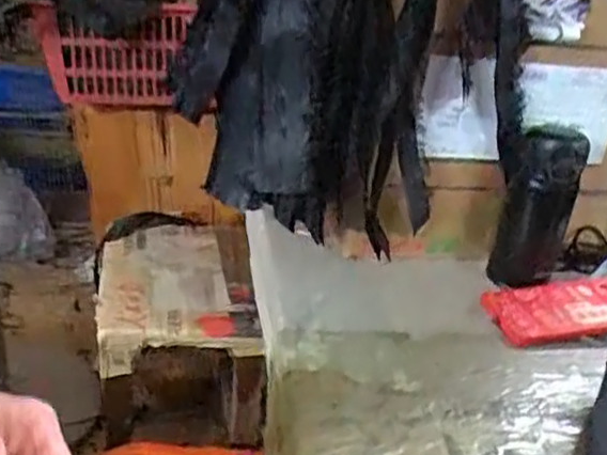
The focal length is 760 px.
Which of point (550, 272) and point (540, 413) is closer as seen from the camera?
point (540, 413)

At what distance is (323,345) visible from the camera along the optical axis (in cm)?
64.8

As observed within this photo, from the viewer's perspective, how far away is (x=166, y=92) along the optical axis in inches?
43.19

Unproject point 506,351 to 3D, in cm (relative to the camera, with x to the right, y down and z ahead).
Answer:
(17.7, 10.9, 66.8)

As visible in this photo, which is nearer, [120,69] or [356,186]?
[356,186]

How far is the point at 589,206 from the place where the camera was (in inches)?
31.22

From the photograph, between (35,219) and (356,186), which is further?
(35,219)

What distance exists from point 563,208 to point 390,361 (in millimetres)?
222

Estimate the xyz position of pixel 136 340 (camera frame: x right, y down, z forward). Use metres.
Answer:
(-0.228, 0.154, 1.037)

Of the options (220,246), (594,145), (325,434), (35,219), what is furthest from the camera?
(35,219)

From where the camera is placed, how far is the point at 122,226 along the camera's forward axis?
4.147 feet

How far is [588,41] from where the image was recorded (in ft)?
2.313

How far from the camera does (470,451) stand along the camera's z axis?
55.4cm

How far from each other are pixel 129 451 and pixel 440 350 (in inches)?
21.60

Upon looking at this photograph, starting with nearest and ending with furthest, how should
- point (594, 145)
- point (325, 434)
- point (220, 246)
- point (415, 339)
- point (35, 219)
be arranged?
point (325, 434) → point (415, 339) → point (594, 145) → point (220, 246) → point (35, 219)

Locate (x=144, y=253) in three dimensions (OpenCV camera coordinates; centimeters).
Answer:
(-24.6, 4.1, 117.9)

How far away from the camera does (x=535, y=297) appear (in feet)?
2.406

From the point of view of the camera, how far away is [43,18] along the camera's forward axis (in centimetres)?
110.1

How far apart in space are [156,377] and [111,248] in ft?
0.954

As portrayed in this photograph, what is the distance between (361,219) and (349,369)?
177mm

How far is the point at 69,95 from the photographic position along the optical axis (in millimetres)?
1184

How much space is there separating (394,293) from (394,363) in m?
0.107

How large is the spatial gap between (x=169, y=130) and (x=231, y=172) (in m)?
0.537
